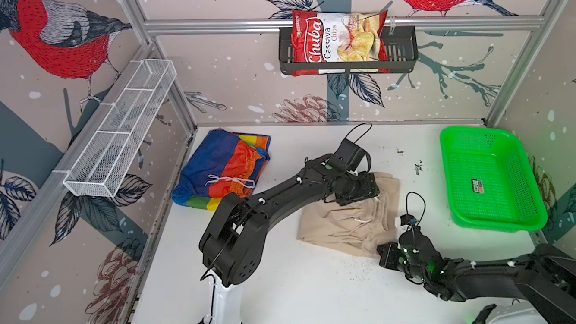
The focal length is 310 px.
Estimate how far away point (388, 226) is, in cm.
89.1
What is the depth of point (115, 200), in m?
0.848
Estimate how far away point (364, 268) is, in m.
0.874
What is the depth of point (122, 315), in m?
0.843
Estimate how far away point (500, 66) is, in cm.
110.4
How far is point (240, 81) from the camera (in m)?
1.143
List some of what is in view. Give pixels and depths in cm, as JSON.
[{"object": "white wire mesh shelf", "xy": [143, 85], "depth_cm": 92.2}, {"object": "black wire basket", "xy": [403, 57], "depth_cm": 97.2}]
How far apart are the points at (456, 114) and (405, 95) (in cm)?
23.8
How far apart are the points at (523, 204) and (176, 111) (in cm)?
123.8
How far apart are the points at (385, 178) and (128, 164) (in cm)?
73.7
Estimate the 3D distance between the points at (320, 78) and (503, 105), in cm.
70.8
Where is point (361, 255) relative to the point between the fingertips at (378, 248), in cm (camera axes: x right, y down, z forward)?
-5.1, 1.5, -2.0
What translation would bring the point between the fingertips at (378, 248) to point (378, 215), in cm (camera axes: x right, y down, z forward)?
0.1, -9.5, 0.5
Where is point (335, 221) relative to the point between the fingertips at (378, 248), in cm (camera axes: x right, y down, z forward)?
-12.3, -7.4, 1.5
